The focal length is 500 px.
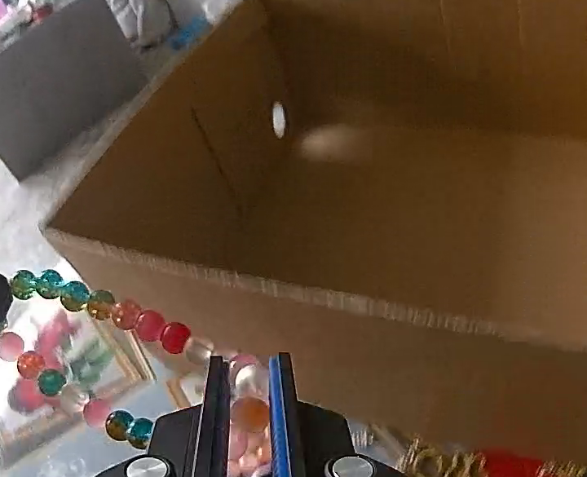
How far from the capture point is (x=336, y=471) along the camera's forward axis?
7.5cm

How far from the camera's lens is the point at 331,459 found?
0.081 metres

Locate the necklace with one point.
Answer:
(154, 324)

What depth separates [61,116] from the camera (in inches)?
56.86

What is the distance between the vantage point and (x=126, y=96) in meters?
1.592

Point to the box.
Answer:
[488,205]

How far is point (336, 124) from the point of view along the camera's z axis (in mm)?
342

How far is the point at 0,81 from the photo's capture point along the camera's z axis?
125.2cm

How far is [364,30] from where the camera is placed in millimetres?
285

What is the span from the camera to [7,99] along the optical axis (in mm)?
1295
